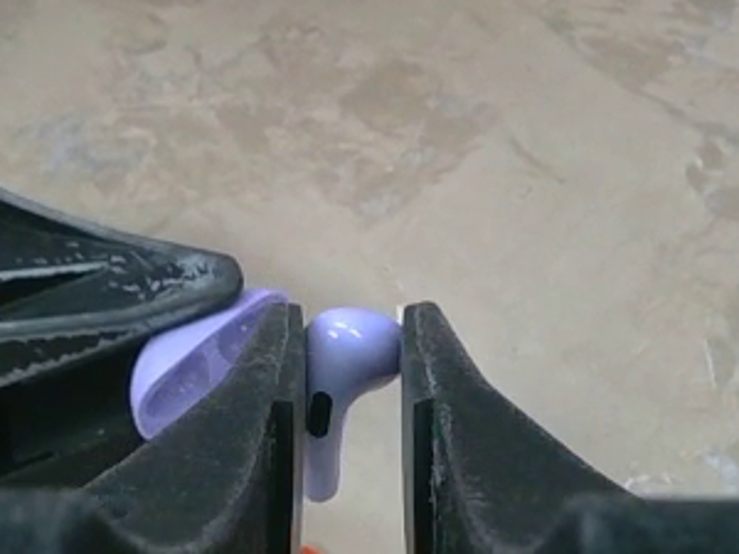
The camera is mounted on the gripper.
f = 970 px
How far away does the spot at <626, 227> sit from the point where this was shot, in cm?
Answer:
37.9 cm
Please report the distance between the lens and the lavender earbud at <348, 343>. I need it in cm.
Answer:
13.8 cm
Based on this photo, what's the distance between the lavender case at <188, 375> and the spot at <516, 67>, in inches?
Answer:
10.6 in
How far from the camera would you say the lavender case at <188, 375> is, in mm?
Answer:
223 mm
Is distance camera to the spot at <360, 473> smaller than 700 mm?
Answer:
yep
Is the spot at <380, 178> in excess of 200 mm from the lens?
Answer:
yep
